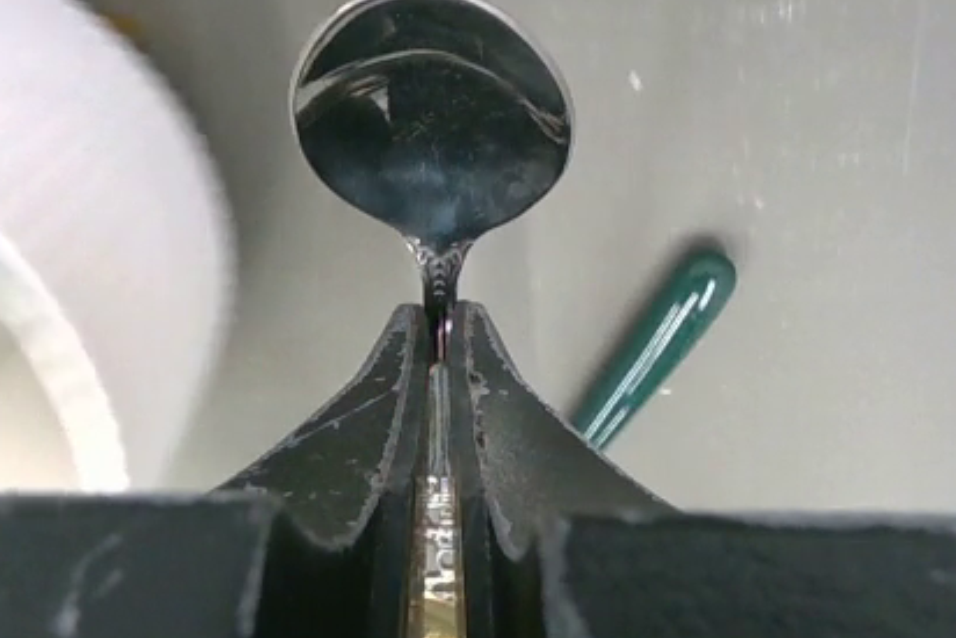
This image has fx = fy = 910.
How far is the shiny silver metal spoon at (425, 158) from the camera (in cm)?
13.6
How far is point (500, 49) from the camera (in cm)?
13.5
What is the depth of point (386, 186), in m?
0.135
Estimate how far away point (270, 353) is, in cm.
25.5
